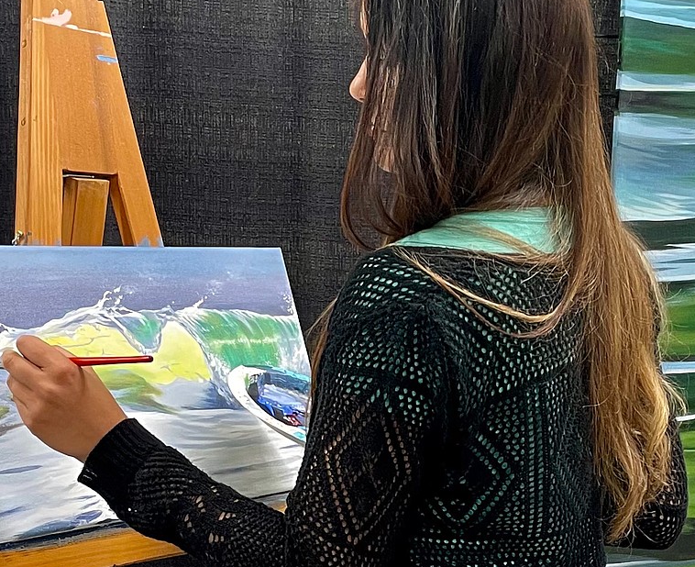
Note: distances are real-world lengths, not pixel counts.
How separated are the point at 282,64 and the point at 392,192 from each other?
88cm

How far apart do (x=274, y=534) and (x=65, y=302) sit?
1.50ft

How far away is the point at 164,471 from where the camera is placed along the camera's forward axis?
75cm

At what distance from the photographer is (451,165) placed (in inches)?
28.9

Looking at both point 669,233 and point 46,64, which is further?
point 669,233

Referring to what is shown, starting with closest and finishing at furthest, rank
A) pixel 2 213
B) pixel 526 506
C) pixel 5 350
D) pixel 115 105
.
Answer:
pixel 526 506, pixel 5 350, pixel 115 105, pixel 2 213

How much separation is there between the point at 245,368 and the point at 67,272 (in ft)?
0.87

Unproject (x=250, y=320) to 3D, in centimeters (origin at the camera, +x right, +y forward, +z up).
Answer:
(-13, 120, -5)

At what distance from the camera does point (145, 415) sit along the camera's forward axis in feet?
3.45

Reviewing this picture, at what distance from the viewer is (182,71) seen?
5.07 feet

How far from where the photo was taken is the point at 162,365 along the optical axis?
109cm

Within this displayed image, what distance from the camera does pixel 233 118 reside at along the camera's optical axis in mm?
1581

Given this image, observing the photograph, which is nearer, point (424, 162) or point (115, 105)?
point (424, 162)

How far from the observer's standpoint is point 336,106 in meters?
1.64

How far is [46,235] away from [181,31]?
2.05 feet

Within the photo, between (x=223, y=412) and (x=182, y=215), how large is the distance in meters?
0.55

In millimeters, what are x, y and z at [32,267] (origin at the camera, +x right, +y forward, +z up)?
(-367, 1011, 19)

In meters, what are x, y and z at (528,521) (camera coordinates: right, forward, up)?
(0.15, 0.73, -0.20)

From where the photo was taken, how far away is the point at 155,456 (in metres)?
0.76

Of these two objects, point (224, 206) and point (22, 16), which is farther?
point (224, 206)

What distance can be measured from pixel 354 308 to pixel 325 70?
1039 millimetres

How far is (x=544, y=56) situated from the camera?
74cm

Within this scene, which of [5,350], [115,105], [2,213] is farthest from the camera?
[2,213]
